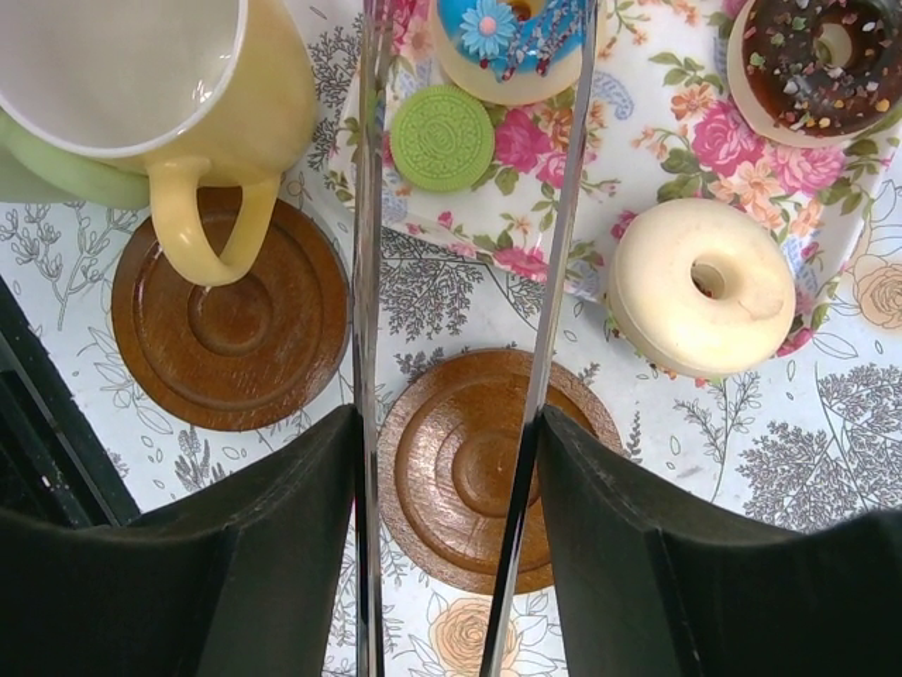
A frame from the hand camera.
> If the robot must leave behind whichever item appears nearer the bottom of the photo, which of the glossy cream donut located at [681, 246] or the yellow cup does it take?
a) the glossy cream donut b) the yellow cup
b
> Which of the image's two halves, right or left, should you print if you want the yellow cup out of the print?
a) right b) left
a
> Is the glossy cream donut's pixel column index in the image lower than the yellow cup's?
a) yes b) no
b
> Suppose a fan blew on the glossy cream donut from the side that faces the centre of the picture. Which way would it get pushed, right or left?
a) right b) left
a
> Between saying the floral tray located at [663, 113] is on the photo's right and saying it is on the photo's left, which is accurate, the first or the second?
a) the first b) the second
a
